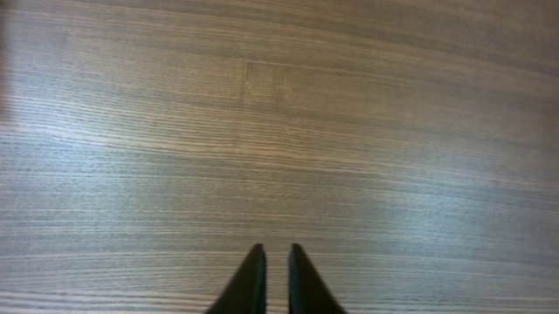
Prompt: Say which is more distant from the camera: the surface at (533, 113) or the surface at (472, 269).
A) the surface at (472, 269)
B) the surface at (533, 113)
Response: B

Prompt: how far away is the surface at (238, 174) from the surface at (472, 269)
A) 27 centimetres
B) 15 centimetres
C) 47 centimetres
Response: A

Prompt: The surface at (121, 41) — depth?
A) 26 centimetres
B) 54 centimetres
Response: A

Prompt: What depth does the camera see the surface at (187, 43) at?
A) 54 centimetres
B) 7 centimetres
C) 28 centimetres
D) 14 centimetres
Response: C

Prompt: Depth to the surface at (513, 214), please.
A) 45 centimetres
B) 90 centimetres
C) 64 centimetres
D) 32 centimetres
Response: D

